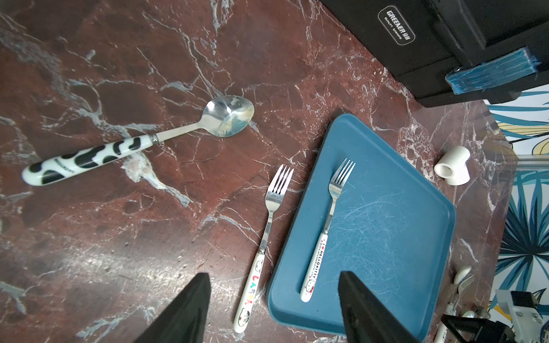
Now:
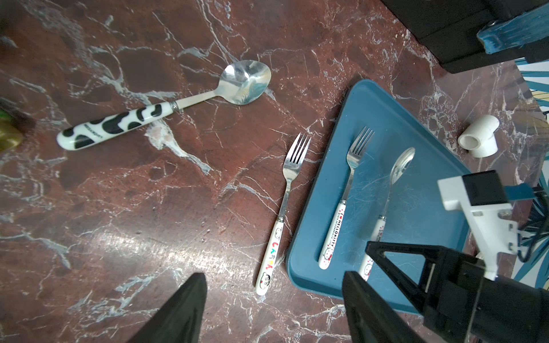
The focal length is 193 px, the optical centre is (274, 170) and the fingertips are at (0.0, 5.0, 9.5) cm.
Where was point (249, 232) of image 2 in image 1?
[229, 266]
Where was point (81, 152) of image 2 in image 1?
[49, 187]
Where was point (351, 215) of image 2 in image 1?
[333, 244]
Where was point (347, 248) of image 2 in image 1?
[329, 278]
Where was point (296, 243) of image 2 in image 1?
[278, 275]
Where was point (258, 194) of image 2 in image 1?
[239, 225]
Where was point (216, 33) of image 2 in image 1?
[201, 68]
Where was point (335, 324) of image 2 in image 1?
out of view
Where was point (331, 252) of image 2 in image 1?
[313, 283]
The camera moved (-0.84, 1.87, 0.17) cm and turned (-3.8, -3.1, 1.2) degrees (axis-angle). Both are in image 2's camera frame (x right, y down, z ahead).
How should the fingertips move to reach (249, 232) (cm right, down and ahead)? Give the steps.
Match in image 1: (229, 266)
Lens distortion: small, but non-square pixels can throw off triangulation
Estimated depth ~ 21.9 cm
Right of the camera ~ -2.8 cm
Down from the camera ~ 6.6 cm
Offset = (right, down, depth) - fingertips = (-2.8, 6.6, 21.9) - (0.0, 5.0, 9.5) = (-2.8, 1.6, 12.4) cm
Between the fingers? no
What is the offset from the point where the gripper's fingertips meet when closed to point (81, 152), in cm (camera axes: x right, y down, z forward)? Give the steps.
Match in image 1: (49, 187)
Lens distortion: small, but non-square pixels can throw off triangulation
Estimated depth ~ 15.7 cm
Right of the camera = (x - centre x) * depth / focal length = (81 - 274) * 15.7 / 193 = -15.7 cm
Down from the camera = (y - centre y) * depth / focal length = (152 - 170) * 15.7 / 193 = -1.5 cm
Offset = (right, down, depth) - fingertips = (-15.7, -1.5, 15.7) - (0.0, 5.0, 9.5) = (-15.7, -6.5, 6.2) cm
Between the fingers? no
